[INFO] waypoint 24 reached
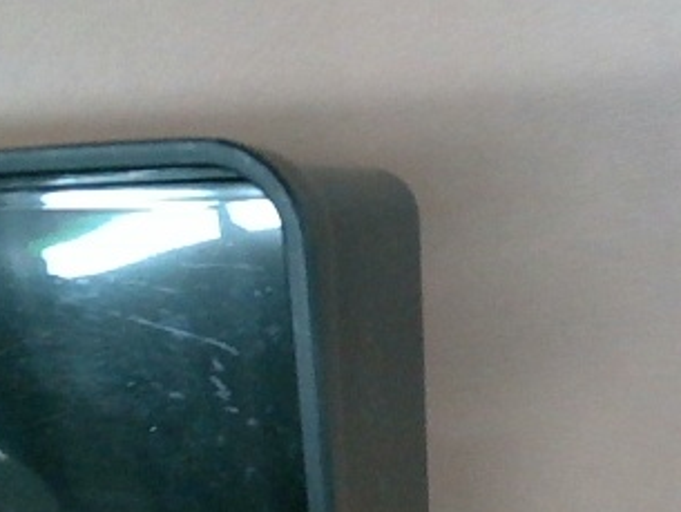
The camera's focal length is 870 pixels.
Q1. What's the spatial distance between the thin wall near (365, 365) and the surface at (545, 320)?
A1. 4.8in.

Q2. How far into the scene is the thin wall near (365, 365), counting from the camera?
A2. 5.9in.

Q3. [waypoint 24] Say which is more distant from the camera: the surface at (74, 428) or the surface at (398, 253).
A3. The surface at (74, 428).

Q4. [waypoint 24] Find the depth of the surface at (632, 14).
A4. 9.4in.

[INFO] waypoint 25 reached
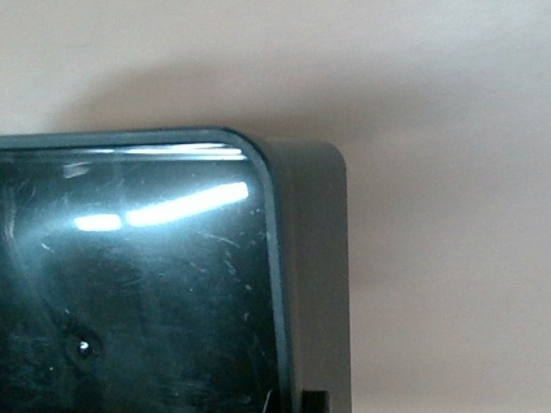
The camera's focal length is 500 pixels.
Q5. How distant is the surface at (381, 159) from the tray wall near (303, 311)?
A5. 7.7in.

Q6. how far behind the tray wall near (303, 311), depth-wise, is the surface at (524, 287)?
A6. 6.7in.

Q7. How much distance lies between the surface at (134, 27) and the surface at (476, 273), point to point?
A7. 11.1in.

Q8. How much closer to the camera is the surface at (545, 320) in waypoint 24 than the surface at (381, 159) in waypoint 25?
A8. 2.7in.

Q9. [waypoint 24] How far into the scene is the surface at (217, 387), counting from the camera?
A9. 8.7in.

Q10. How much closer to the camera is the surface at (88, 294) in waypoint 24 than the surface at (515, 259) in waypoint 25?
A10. 3.7in.

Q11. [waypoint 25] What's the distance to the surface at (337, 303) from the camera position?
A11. 8.3in.

